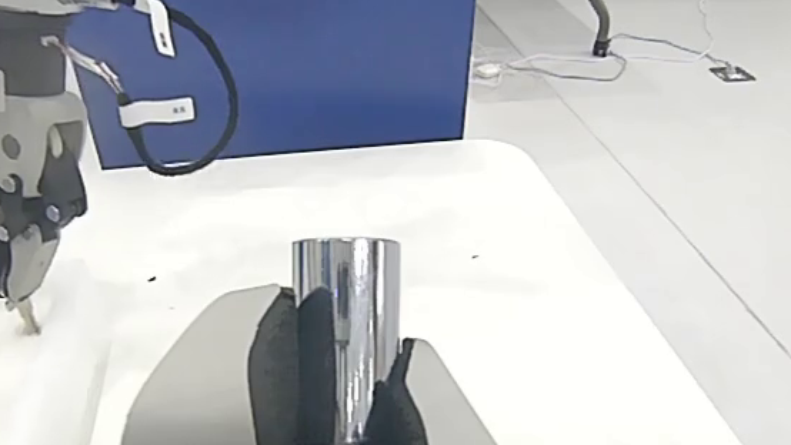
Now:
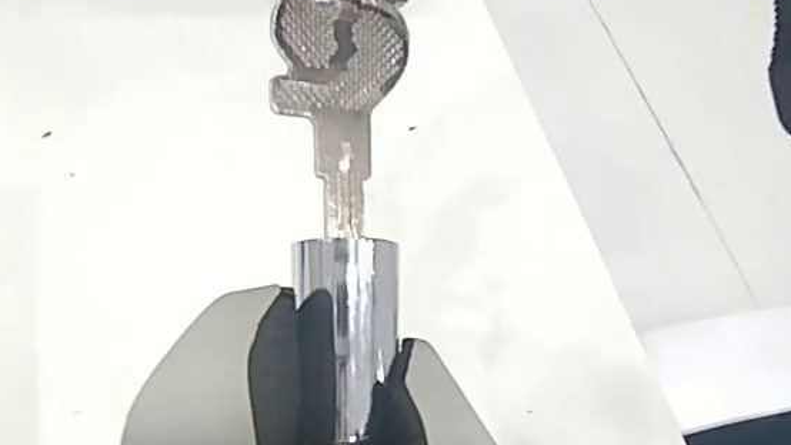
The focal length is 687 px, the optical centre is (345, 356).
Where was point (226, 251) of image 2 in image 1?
hidden
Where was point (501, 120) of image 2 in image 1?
[559, 247]
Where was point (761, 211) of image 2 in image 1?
out of view
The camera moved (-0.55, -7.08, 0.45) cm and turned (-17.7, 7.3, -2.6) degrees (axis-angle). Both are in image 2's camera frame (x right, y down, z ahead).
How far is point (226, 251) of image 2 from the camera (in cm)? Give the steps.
Match in image 1: hidden, so can't triangulate
Depth ≈ 42.6 cm
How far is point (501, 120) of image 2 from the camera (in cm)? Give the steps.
Match in image 1: (559, 247)
Lens distortion: small
Corrected for the turn = (559, 247) rotated by (17.7, -7.3, 2.6) degrees = (492, 27)
Parallax in y = 27 - 120 = -93 px
Pixels from centre = 27 - 356 = -329 px
Depth = (focal length · move down - pixels from centre · move ahead) / parallax = (687 · (-7.08) - (-329) · 0.45) / (-93) = (-4863.96 - (-148.05)) / (-93) = -4715.91 / (-93) = 50.7 cm
